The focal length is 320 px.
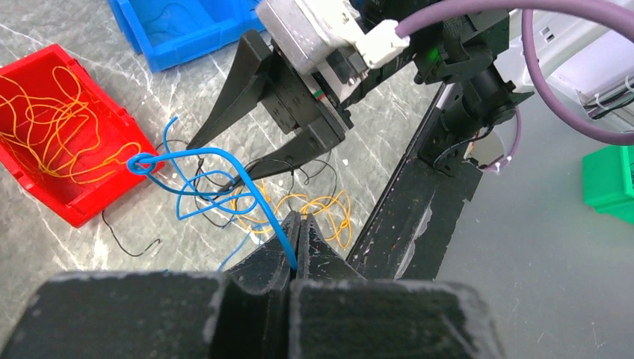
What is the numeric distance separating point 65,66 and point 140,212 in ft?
0.64

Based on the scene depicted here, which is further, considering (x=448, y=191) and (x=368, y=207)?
(x=448, y=191)

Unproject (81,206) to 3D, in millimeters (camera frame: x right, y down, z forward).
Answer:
(-260, 28, 354)

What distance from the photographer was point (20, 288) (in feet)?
1.14

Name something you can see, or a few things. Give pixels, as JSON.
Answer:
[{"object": "blue cable", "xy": [224, 153]}]

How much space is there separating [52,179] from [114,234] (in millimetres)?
97

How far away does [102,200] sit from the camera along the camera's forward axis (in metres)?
0.37

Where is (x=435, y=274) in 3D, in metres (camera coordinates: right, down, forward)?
(0.170, 0.132, 0.458)

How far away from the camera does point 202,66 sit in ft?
1.64

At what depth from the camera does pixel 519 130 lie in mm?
596

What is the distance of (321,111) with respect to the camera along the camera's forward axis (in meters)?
0.21

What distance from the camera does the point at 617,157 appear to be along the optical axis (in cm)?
53.4

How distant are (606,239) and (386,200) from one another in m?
0.41

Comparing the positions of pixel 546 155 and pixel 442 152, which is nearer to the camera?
pixel 442 152

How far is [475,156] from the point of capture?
1.821ft

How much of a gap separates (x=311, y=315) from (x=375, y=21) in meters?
0.23

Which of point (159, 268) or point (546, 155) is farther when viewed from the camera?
point (546, 155)

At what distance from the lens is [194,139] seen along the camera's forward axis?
0.26 metres
